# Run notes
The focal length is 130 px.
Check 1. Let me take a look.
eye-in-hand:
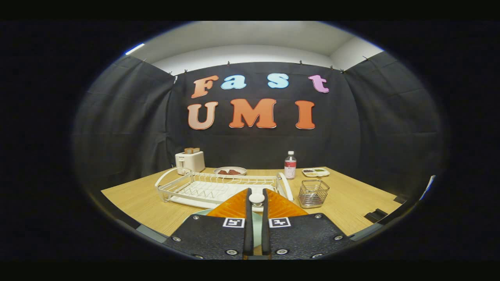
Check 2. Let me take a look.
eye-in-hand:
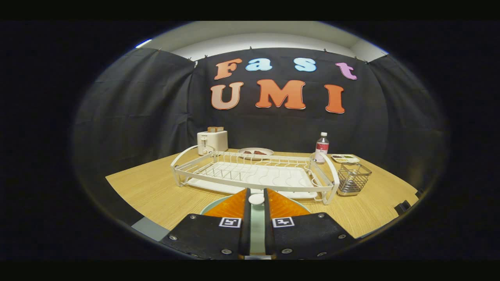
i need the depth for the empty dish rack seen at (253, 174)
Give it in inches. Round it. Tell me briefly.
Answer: Maybe 18 inches.
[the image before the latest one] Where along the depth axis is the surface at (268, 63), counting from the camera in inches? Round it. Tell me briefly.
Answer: Looks like 36 inches.
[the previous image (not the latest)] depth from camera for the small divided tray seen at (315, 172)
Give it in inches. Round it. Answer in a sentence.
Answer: Its depth is about 28 inches.
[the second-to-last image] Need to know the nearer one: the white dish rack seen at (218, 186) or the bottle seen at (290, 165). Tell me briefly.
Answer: Should be the white dish rack.
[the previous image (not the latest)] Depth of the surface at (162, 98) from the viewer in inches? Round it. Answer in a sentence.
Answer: The camera is 36 inches from the surface at (162, 98).
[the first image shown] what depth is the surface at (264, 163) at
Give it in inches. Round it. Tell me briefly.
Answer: Roughly 36 inches from the viewpoint.
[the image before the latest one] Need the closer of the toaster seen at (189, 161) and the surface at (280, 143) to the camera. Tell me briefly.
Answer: The toaster seen at (189, 161), by the look of it.
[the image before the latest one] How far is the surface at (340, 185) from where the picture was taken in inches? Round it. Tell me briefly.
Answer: Somewhere near 19 inches.
